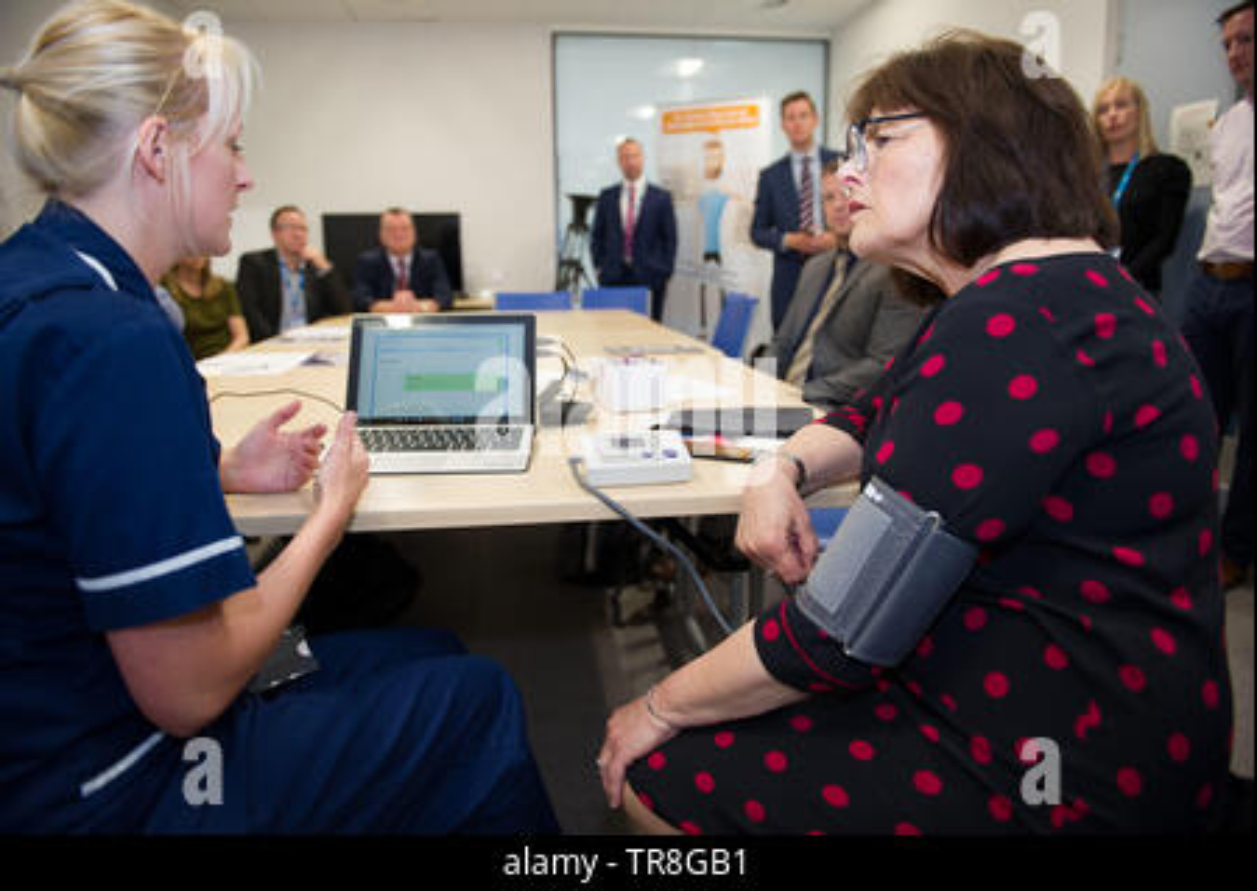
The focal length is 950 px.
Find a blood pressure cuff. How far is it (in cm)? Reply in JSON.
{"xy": [884, 576], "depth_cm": 93.9}
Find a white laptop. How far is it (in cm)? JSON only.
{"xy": [445, 392], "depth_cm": 152.9}
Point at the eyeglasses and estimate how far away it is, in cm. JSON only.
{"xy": [861, 138], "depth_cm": 117.2}
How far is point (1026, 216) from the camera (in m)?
1.034
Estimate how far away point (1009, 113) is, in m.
1.041
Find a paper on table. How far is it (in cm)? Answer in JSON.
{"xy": [250, 364], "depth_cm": 254.2}
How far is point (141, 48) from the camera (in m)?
1.004
